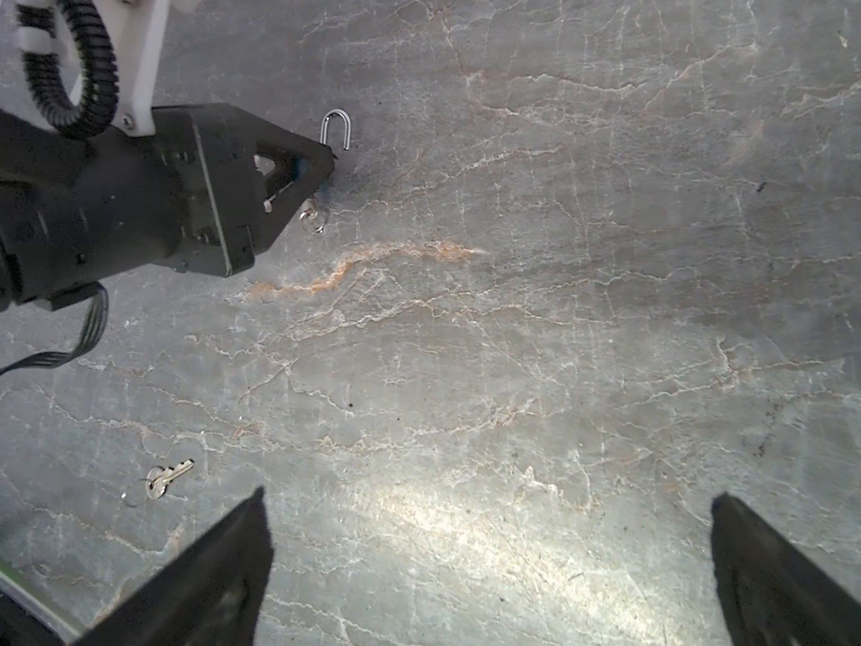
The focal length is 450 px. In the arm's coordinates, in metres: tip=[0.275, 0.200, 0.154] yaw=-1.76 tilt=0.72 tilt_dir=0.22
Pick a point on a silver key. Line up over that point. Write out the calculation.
Silver key: pixel (160, 477)
Going straight down, the gripper lands at: (578, 425)
Offset right in the picture ≈ -0.288 m
Offset up in the picture ≈ -0.044 m
Picture right, in the arm's axes = (cos(yaw), sin(yaw)) = (cos(-1.76), sin(-1.76)) = (-0.188, -0.982)
Picture up, in the arm's axes = (-sin(yaw), cos(yaw)) = (0.982, -0.188)
Move = offset right × picture right + offset up × picture up = -0.288 × (-0.188, -0.982) + (-0.044) × (0.982, -0.188) = (0.011, 0.291) m
Goal = tip + move = (0.275, 0.200) + (0.011, 0.291) = (0.286, 0.491) m
Length of the move = √(0.011² + 0.291²) = 0.291 m
Lined up before moving (within 0.02 m)? 0.291 ≥ 0.02, so no
